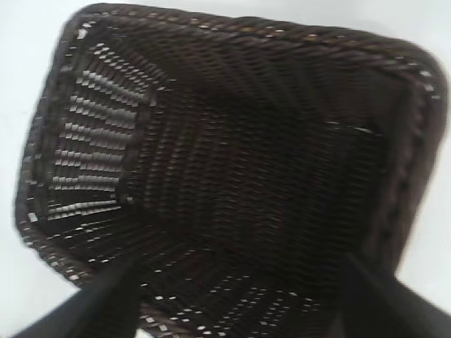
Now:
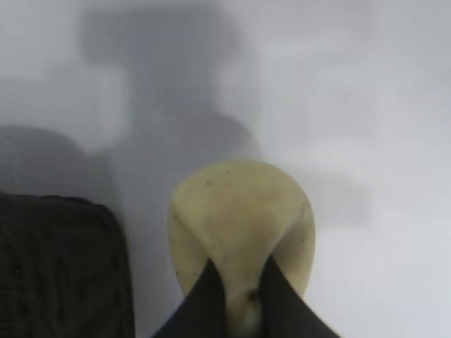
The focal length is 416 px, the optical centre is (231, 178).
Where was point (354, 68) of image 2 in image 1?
out of view
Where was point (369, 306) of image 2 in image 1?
out of view
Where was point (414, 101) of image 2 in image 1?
out of view
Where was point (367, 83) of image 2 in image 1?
out of view
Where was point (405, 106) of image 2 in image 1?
out of view
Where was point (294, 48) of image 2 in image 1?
out of view
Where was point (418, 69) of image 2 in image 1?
out of view
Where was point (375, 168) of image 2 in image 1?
out of view
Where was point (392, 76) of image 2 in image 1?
out of view
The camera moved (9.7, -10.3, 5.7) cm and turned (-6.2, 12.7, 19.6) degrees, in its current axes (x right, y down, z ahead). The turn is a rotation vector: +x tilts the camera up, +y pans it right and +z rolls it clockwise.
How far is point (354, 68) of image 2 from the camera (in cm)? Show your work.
Match in image 1: out of view, so can't triangulate
Depth by eye ≈ 20.8 cm
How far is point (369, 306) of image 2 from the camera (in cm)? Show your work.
Match in image 1: out of view, so can't triangulate
Depth by eye ≈ 21.7 cm
